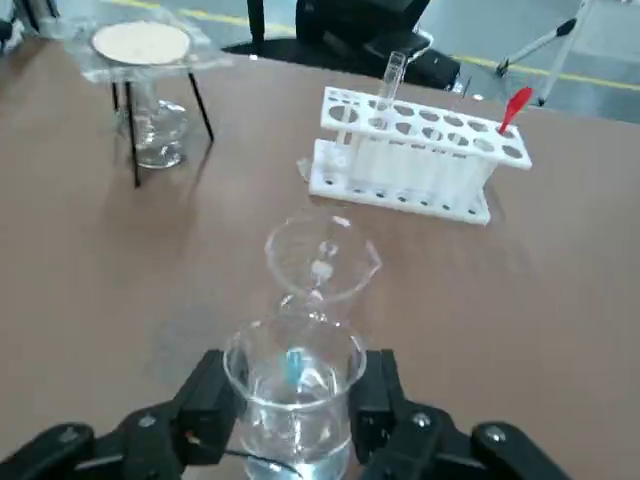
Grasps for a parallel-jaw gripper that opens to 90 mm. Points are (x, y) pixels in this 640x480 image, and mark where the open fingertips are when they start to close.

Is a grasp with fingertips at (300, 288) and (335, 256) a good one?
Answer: Yes

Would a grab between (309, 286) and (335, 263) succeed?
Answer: Yes

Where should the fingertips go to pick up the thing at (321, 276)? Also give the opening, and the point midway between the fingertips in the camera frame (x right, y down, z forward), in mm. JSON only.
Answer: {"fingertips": [[306, 284], [331, 260]], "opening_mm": 40, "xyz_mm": [-4, 28, 379]}

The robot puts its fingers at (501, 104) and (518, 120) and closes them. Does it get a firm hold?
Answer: No

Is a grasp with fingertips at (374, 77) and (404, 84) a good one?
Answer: Yes

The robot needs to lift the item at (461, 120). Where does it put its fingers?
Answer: [[358, 82], [418, 99]]

